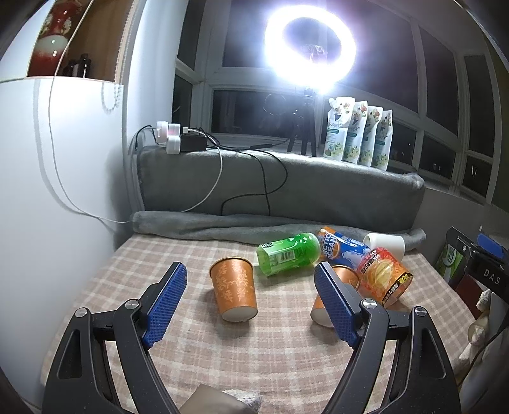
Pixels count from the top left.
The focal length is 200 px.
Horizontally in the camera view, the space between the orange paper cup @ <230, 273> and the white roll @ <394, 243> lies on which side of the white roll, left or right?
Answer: left
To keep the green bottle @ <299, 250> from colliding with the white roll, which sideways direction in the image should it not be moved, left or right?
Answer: right
